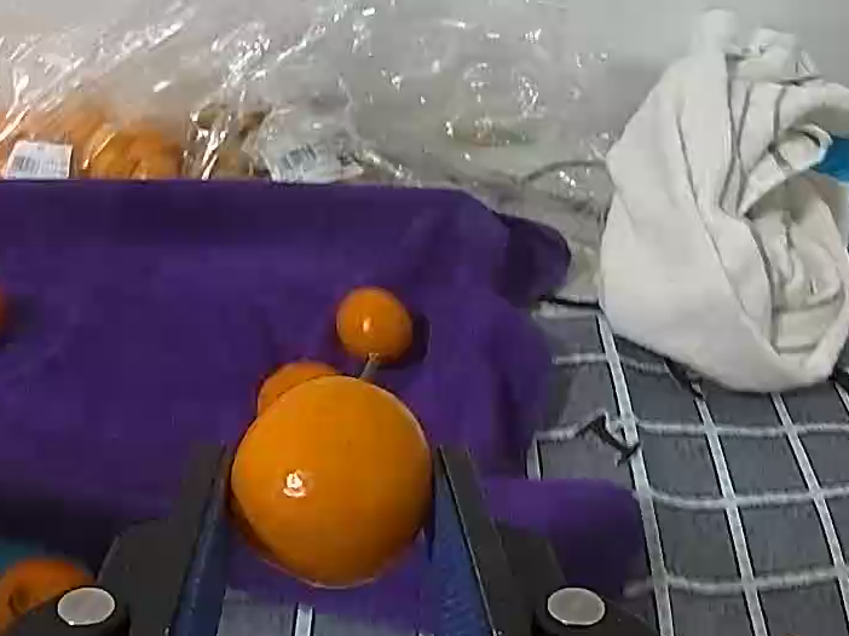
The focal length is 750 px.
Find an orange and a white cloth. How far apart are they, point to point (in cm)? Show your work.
Orange: at (331, 466), depth ≈ 10.4 cm
White cloth: at (722, 264), depth ≈ 28.7 cm
Offset across the image ≈ 17.0 cm
Depth offset = 28.7 − 10.4 = 18.3 cm
Straight-line distance = √(offset across the image² + depth offset²) = √(17.0² + 18.3²) = 25.0 cm
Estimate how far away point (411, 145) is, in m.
0.424
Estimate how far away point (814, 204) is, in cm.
32.8
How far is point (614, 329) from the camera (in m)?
0.331
